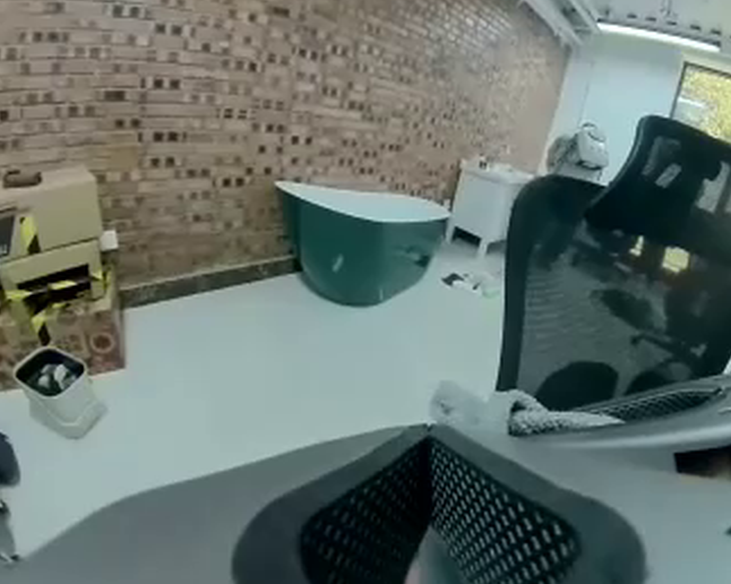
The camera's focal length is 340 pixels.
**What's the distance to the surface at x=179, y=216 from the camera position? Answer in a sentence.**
Seen from the camera, the surface at x=179, y=216 lies at a depth of 161.8 cm.

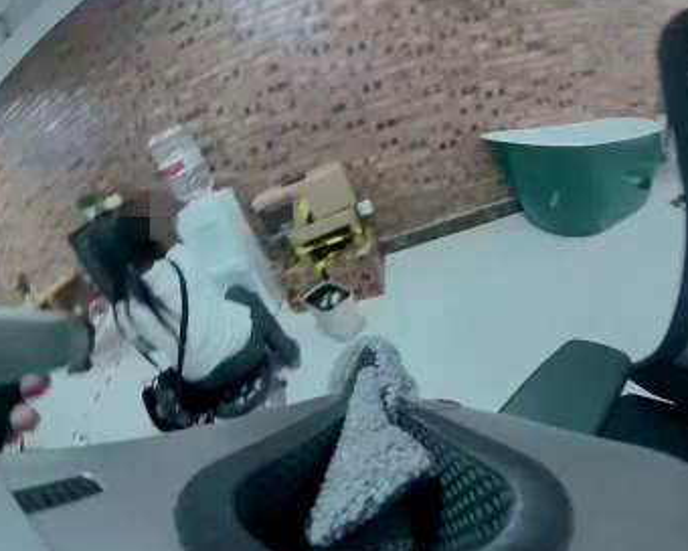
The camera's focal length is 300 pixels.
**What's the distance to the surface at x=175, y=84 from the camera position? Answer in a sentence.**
Seen from the camera, the surface at x=175, y=84 lies at a depth of 158.9 cm.

